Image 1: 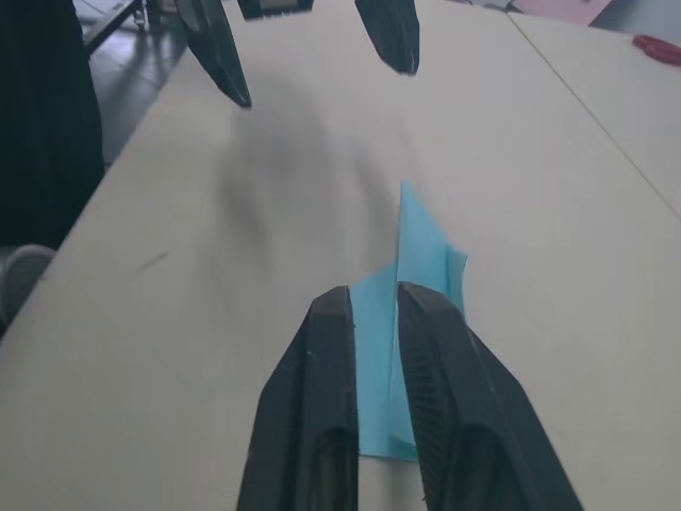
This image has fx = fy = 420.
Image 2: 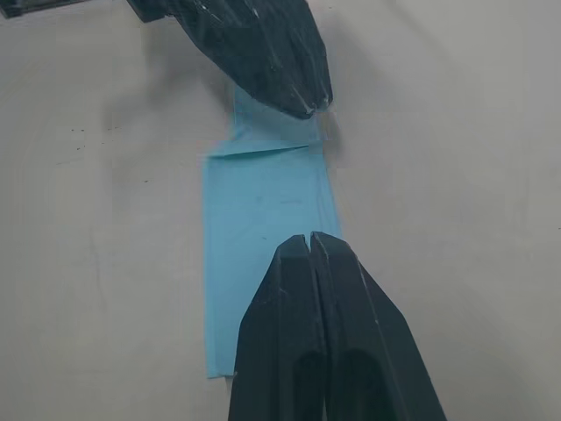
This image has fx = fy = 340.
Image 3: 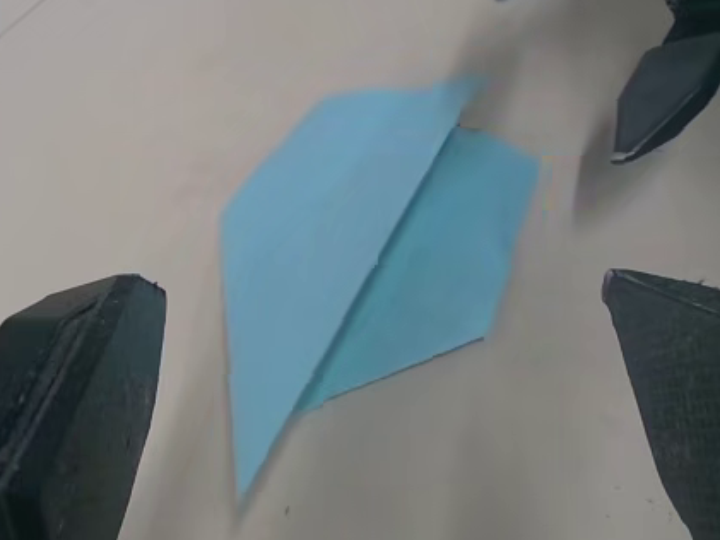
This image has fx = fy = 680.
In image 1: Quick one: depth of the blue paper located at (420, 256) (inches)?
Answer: 8.1 in.
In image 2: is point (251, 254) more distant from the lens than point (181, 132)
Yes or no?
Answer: No.
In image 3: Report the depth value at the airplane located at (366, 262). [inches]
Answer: 8.2 in.
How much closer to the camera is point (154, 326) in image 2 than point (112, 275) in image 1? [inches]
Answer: 2.6 in.
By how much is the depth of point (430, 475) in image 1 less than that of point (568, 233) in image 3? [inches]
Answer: 6.0 in.
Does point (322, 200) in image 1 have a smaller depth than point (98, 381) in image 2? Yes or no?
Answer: No.
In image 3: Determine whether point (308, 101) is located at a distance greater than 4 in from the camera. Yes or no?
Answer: Yes.
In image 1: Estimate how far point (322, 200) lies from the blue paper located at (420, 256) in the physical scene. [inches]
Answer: 2.4 in.
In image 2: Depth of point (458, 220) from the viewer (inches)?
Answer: 4.5 in.
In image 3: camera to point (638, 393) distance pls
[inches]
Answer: 3.8 in.
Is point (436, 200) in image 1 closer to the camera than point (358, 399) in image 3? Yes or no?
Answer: No.
